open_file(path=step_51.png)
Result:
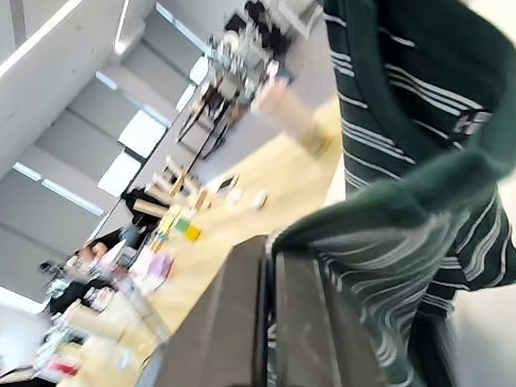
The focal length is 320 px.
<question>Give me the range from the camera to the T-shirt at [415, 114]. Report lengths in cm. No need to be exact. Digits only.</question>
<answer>11</answer>
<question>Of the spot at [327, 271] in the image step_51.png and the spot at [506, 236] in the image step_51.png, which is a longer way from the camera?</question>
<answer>spot at [506, 236] in the image step_51.png</answer>
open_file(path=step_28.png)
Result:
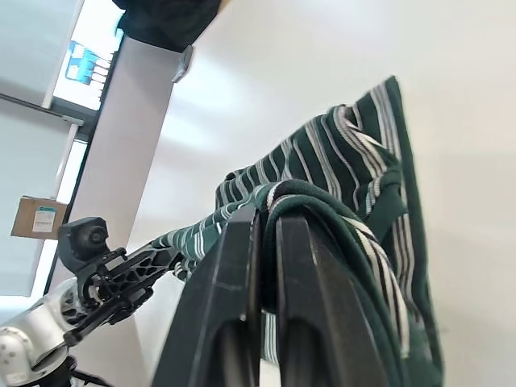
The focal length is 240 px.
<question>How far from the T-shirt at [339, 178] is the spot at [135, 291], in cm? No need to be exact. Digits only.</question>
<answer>22</answer>
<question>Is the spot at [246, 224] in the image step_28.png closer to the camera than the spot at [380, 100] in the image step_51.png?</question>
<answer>yes</answer>
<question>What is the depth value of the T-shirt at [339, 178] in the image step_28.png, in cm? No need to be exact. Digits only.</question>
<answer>18</answer>
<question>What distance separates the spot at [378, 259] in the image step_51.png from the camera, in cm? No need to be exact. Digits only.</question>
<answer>9</answer>
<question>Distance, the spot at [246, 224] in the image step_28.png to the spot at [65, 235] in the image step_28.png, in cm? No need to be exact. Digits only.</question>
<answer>25</answer>
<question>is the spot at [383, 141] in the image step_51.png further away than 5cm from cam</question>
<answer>yes</answer>
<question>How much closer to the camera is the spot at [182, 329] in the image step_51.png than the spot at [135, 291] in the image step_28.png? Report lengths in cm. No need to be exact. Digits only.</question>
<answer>19</answer>
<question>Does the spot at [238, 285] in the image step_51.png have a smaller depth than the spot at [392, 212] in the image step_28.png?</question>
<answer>yes</answer>
